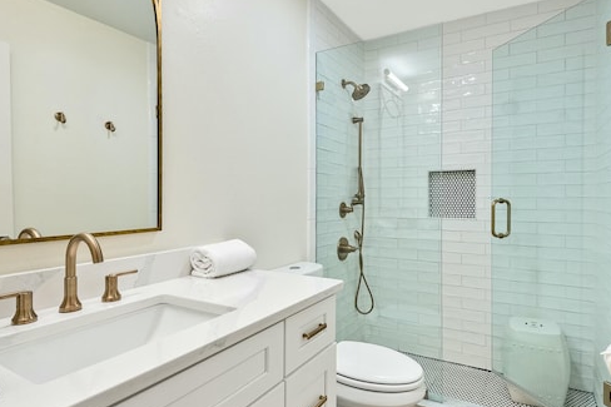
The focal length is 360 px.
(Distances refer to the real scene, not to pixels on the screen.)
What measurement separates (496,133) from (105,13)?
2.28 m

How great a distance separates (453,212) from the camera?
2562mm

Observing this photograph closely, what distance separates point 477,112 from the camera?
2.47 metres

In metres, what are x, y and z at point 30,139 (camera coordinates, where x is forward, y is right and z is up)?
(1.06, -0.78, 0.18)

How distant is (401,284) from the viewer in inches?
92.1

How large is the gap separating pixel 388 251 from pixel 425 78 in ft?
3.79

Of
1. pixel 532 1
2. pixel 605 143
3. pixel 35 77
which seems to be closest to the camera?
pixel 35 77

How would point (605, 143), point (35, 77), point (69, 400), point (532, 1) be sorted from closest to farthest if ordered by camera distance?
point (69, 400) < point (35, 77) < point (605, 143) < point (532, 1)

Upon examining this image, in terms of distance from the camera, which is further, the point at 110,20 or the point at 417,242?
the point at 417,242

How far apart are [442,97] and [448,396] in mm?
1910

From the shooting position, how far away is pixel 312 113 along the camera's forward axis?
90.7 inches

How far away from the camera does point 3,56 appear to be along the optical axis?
100cm

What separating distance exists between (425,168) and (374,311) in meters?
1.01

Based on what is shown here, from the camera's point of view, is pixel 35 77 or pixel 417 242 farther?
pixel 417 242

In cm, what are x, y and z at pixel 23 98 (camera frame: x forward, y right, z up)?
(103, -79, 30)

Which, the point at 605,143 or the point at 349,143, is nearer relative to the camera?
the point at 605,143

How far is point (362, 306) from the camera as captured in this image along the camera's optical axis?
7.94 feet

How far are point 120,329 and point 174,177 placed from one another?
1.93 feet

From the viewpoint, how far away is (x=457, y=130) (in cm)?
254

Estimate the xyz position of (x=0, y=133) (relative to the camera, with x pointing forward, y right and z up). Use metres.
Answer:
(1.00, -0.82, 0.19)

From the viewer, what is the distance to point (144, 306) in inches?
46.0

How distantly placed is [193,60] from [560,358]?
2.45 meters

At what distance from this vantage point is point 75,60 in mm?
1148
